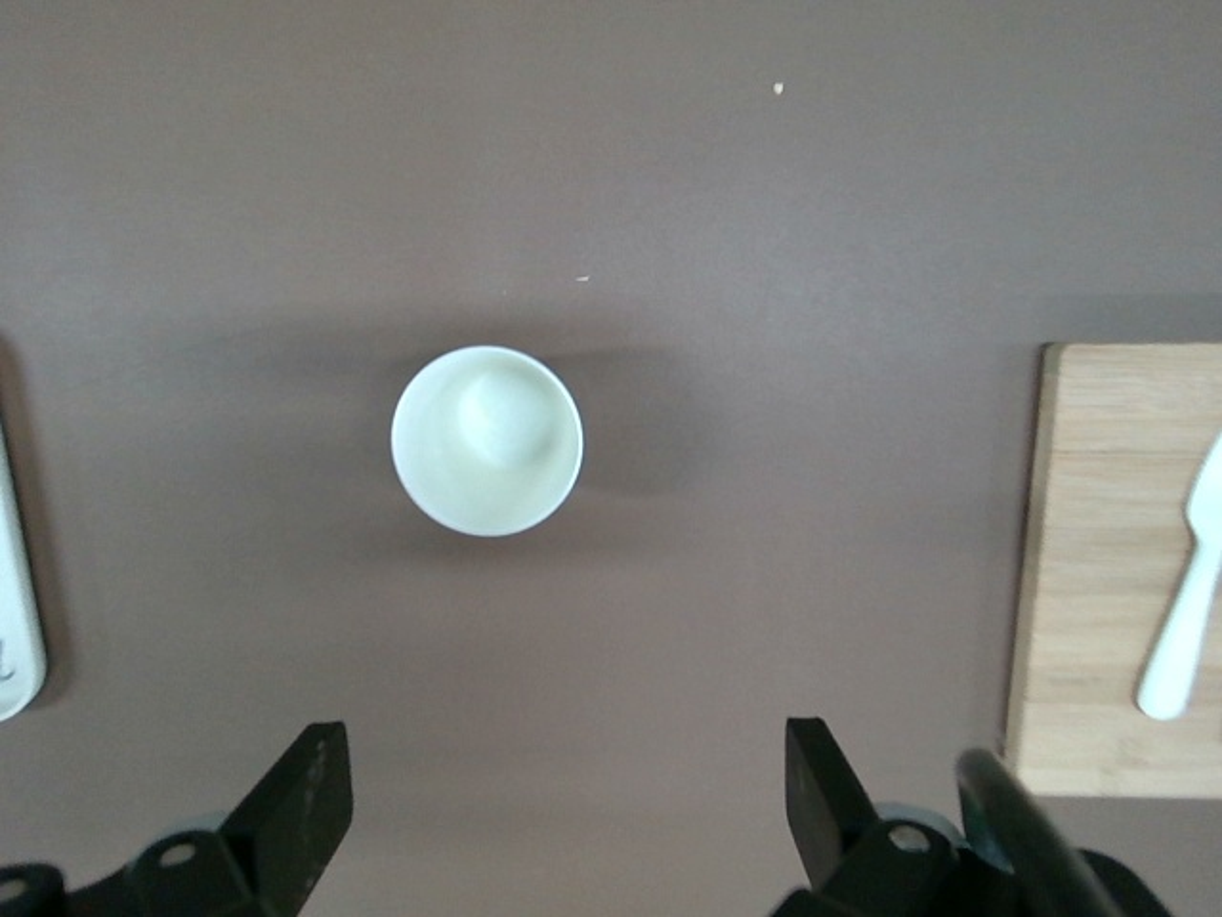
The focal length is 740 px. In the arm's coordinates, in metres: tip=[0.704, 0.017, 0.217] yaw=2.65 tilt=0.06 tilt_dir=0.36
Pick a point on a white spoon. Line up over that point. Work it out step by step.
White spoon: pixel (1184, 621)
Spot straight below the gripper: (608, 507)
Offset right in the picture ≈ 0.288 m
Offset up in the picture ≈ -0.057 m
Picture right, in the arm's axes = (cos(yaw), sin(yaw)) = (cos(2.65), sin(2.65)) = (-0.882, 0.472)
Picture up, in the arm's axes = (-sin(yaw), cos(yaw)) = (-0.472, -0.882)
Move = offset right × picture right + offset up × picture up = 0.288 × (-0.882, 0.472) + (-0.057) × (-0.472, -0.882) = (-0.227, 0.186) m
Goal = tip + move = (0.704, 0.017) + (-0.227, 0.186) = (0.477, 0.203) m
Distance to move = √((-0.227)² + 0.186²) = 0.293 m
Lined up before moving (within 0.02 m)? 0.293 ≥ 0.02, so no
